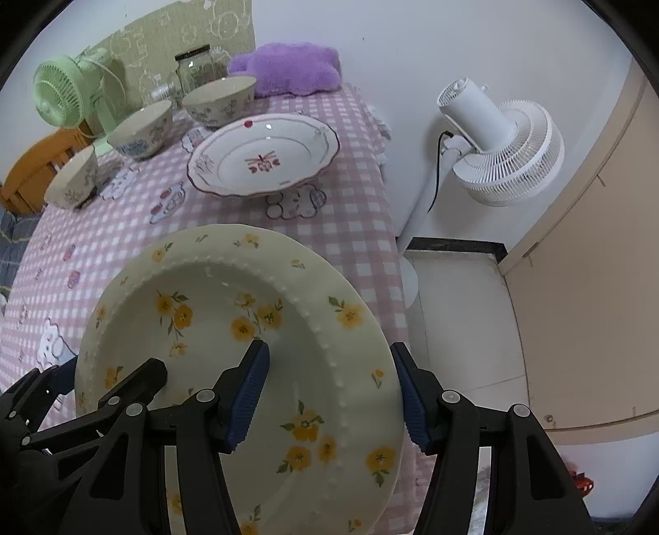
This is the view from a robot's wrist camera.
How much larger is the depth of the spot at (463, 262) than that of the spot at (301, 482)?

99.9 cm

Checking: how far is the spot at (184, 418) from my camera right now?

6.2 cm

Check the photo: how much farther is the spot at (424, 310) than the spot at (125, 330)?

87.1 cm

What's nearer the camera in this picture, the spot at (330, 461) or the spot at (466, 270)?

the spot at (330, 461)

